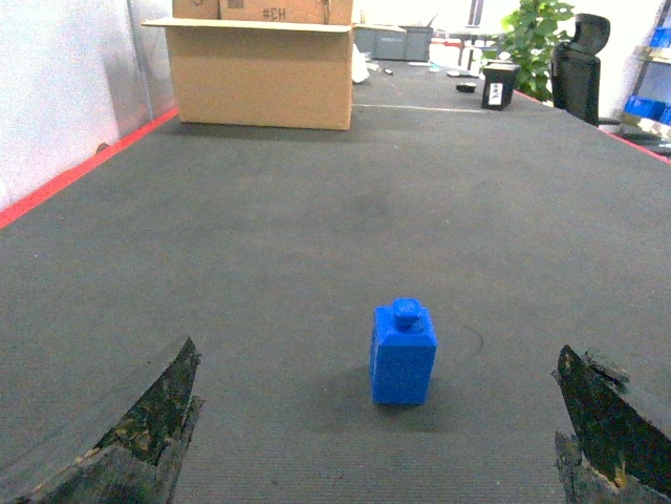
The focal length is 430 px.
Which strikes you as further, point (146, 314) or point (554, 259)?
point (554, 259)

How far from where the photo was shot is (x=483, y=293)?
499 millimetres

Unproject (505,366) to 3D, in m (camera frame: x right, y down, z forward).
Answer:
(0.152, 0.098, 0.396)

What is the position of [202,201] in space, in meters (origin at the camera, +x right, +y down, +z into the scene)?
(-0.233, -0.102, 0.700)

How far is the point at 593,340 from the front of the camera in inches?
17.02

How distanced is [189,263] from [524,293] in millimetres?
412

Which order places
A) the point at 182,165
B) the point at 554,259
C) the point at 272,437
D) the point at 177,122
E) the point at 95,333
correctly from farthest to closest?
the point at 177,122 → the point at 182,165 → the point at 554,259 → the point at 95,333 → the point at 272,437

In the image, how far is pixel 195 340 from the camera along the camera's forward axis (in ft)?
1.356

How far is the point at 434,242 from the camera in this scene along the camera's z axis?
605 millimetres

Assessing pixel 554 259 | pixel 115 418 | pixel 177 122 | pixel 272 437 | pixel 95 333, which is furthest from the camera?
pixel 177 122

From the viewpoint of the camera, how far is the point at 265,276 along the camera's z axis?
20.16 inches

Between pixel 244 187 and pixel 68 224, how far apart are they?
0.906 ft

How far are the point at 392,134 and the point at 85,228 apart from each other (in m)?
0.764

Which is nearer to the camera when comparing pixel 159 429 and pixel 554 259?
pixel 159 429

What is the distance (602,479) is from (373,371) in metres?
0.266

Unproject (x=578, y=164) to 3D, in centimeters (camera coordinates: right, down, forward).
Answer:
(53.8, -22.7, 96.8)

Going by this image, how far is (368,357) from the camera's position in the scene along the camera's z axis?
40.1cm

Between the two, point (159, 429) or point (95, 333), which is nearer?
point (159, 429)

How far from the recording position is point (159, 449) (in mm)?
80

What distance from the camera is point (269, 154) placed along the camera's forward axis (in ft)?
3.037

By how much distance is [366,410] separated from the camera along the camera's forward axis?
350 millimetres

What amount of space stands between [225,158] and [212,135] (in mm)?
177

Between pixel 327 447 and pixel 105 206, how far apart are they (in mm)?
558
